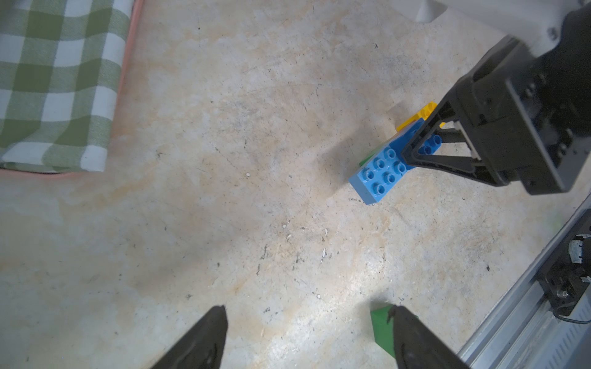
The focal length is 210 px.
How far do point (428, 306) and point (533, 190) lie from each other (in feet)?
0.637

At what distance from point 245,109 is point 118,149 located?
0.121 m

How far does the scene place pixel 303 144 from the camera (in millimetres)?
236

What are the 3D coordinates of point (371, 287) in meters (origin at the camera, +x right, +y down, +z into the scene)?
(0.079, 0.099, 0.232)

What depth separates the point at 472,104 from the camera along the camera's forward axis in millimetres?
107

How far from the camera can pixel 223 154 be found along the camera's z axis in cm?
21.1

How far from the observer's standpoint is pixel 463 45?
34.3cm

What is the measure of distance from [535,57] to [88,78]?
29.2 centimetres

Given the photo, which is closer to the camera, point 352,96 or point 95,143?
point 95,143

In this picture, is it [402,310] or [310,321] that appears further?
[310,321]

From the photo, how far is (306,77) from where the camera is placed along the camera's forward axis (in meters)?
0.251

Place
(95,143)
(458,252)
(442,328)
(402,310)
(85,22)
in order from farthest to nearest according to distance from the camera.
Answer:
(458,252)
(442,328)
(85,22)
(95,143)
(402,310)

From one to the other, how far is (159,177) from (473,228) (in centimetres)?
38.9

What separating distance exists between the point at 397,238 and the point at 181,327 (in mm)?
241

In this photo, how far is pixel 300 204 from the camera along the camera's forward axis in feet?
0.738

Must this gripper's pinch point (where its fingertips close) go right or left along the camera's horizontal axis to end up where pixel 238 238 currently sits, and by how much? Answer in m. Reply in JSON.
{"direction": "left", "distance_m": 0.061}

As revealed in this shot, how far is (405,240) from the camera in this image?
0.255 meters

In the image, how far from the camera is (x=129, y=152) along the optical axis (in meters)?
0.189

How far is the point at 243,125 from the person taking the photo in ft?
0.726

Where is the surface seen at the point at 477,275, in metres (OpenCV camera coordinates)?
(0.237, 0.103, 0.277)

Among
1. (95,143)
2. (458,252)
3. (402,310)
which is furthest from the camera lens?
(458,252)

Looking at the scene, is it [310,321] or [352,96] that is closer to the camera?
[310,321]

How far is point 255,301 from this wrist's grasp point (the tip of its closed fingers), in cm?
12.1

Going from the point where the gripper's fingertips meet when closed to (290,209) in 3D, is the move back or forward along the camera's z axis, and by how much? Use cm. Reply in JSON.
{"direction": "forward", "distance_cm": 12.6}

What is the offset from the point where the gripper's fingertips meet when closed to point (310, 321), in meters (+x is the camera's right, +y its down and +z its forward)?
(0.009, 0.071, 0.114)

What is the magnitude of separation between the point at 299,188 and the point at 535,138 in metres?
0.173

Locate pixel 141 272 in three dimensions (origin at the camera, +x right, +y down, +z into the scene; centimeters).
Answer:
(-13.8, 6.4, 17.8)
